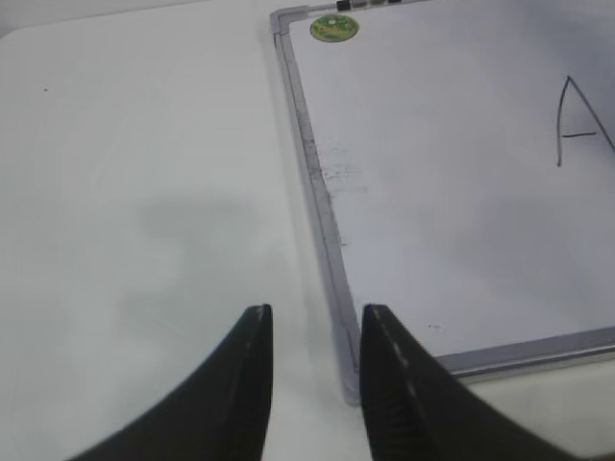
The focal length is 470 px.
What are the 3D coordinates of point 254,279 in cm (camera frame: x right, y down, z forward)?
(-4.0, 4.8, 35.0)

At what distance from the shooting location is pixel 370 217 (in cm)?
36.6

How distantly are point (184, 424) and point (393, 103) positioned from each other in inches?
16.01

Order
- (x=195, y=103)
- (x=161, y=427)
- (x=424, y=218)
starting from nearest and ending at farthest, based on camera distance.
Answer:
(x=161, y=427)
(x=424, y=218)
(x=195, y=103)

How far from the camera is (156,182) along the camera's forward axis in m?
0.413

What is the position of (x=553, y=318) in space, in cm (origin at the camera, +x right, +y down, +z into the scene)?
(15.9, 6.7, 30.9)

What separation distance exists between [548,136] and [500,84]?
74 millimetres

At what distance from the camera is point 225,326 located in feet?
1.081

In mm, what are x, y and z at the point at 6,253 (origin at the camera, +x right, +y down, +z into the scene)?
(-240, 30, 380)

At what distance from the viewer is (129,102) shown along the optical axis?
48.0 centimetres

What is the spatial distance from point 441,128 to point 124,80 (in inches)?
12.94

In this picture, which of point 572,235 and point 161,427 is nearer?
point 161,427

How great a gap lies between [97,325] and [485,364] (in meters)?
0.263

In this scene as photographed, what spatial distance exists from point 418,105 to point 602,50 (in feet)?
0.640

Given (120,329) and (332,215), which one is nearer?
(120,329)

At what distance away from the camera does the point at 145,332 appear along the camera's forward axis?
33.1cm

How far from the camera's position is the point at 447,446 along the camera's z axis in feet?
0.207

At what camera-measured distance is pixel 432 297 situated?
0.324 metres

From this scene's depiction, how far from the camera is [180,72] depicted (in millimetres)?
503

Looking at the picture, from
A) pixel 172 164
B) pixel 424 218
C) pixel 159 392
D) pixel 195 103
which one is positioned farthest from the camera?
pixel 195 103

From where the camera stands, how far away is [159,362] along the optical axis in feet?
1.043

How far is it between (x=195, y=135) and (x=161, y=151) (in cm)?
3.4

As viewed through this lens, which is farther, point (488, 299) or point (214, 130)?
point (214, 130)
